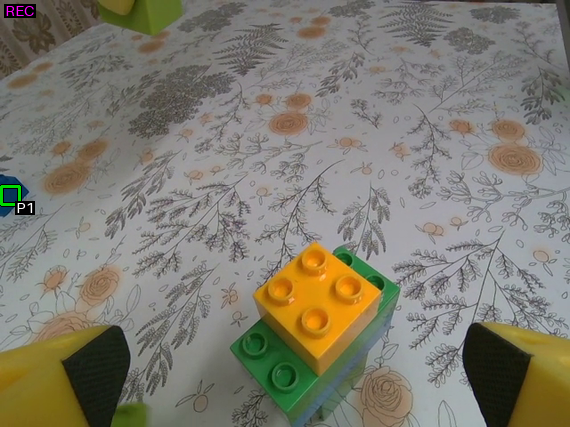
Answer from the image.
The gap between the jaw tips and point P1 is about 32.9 centimeters.
